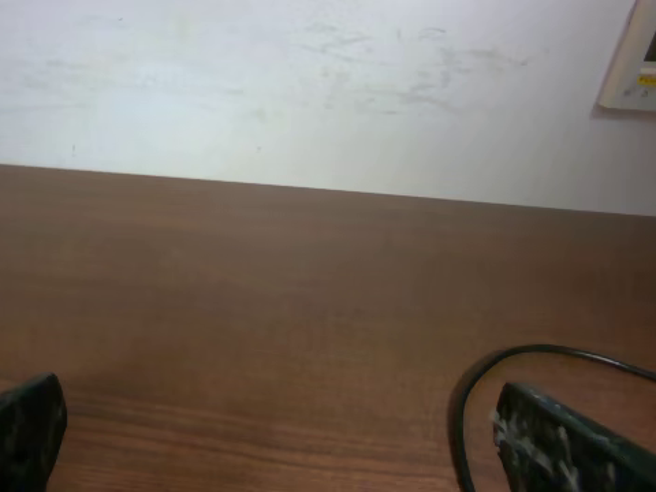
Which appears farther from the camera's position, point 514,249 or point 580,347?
point 514,249

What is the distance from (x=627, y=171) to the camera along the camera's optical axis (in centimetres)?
62.7

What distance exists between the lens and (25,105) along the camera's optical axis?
56.6cm

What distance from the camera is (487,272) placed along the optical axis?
48.3cm

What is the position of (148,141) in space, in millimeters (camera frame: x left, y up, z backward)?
(251, 146, -594)

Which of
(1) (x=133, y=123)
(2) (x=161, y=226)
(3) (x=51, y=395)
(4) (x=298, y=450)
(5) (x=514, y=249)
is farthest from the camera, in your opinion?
(1) (x=133, y=123)

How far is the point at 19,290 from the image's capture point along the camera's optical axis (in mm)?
372

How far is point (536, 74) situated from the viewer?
565 millimetres

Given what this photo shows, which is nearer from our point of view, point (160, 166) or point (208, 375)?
point (208, 375)

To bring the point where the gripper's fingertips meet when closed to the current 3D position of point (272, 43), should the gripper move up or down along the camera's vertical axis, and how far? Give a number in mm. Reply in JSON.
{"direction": "up", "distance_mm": 284}

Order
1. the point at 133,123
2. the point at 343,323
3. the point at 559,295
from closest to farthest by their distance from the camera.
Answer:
the point at 343,323 → the point at 559,295 → the point at 133,123

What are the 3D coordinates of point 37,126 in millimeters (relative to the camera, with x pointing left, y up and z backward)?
(407, 168, -580)

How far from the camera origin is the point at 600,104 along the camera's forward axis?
0.583 meters

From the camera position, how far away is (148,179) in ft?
1.989

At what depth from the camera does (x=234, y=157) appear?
0.608 meters

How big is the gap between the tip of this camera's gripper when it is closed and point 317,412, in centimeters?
22.2

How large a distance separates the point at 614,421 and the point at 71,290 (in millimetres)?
441

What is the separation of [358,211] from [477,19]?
262mm

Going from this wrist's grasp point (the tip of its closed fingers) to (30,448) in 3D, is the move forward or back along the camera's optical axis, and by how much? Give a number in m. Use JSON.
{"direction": "back", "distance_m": 0.018}

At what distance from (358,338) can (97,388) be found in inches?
7.94

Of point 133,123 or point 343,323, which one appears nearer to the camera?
point 343,323

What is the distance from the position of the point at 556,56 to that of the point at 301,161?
334mm

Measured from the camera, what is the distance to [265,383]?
318mm

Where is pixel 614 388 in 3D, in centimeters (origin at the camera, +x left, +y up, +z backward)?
(-21.4, -10.8, -35.6)

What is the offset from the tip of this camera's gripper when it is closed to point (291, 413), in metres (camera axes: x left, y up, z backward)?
(0.015, -0.078, -0.204)

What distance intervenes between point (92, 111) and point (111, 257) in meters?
0.260

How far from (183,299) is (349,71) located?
35.3 cm
